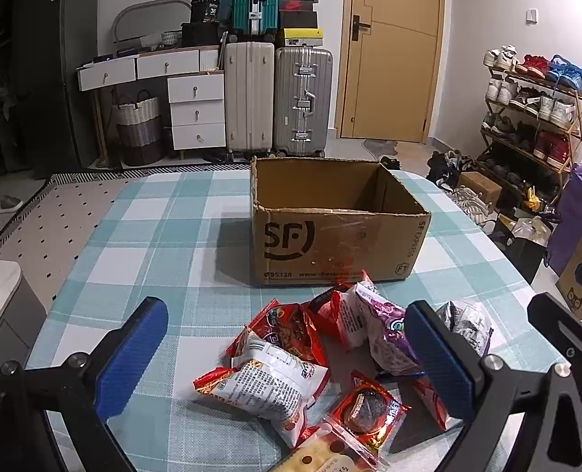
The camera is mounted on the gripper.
**What depth does the camera see the cardboard box at (334, 224) at? (Unit: cm) Just the number.**
29

**Can you see whether the spot at (286, 153) or the checked tablecloth at (164, 224) is farther from the camera?**
spot at (286, 153)

**What's the distance from my viewpoint to the spot at (72, 93)? (Unit: cm) Just the number.**
125

**The checked tablecloth at (164, 224) to the spot at (330, 285), how far? (Unit: cm) Just the number.**
28

